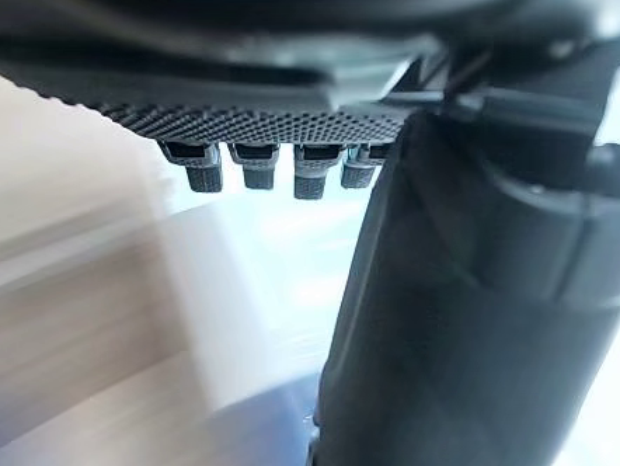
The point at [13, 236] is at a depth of 12 inches.
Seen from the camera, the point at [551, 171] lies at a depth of 2 inches.
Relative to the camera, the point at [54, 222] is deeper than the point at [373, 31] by 10 inches.
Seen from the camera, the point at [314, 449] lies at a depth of 3 inches.
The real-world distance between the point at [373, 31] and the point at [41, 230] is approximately 13 inches.
